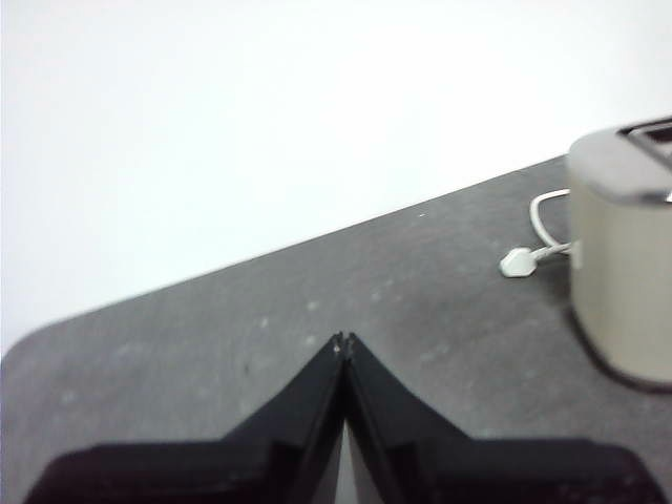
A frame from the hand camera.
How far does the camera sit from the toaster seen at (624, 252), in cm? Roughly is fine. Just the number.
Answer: 33
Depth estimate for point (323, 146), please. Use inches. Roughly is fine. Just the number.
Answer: 28
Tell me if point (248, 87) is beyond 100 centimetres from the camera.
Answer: No.
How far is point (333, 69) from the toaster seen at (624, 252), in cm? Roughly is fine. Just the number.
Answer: 49
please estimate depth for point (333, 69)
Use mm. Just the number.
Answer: 681
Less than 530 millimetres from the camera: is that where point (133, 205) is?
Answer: No.
